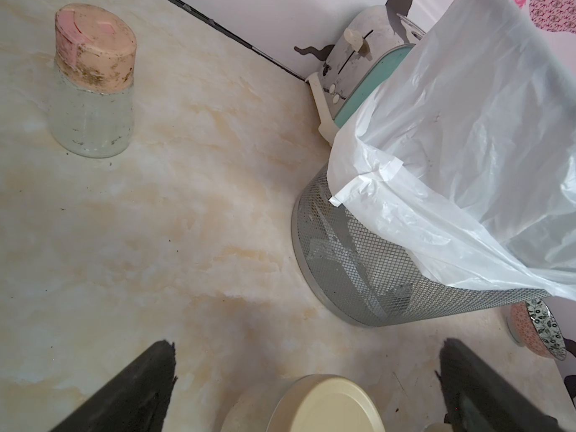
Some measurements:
Input: How far off is the jar near (x=90, y=105) from whoever took this picture?
a. 0.112m
b. 0.214m
c. 0.410m
d. 0.059m
Output: b
Input: How far off is the lid near (x=324, y=420) from whoever took this picture?
a. 0.160m
b. 0.489m
c. 0.280m
d. 0.092m
Output: a
Input: Can you estimate how long the jar near (x=90, y=105) is?
a. 0.271m
b. 0.177m
c. 0.115m
d. 0.416m
Output: c
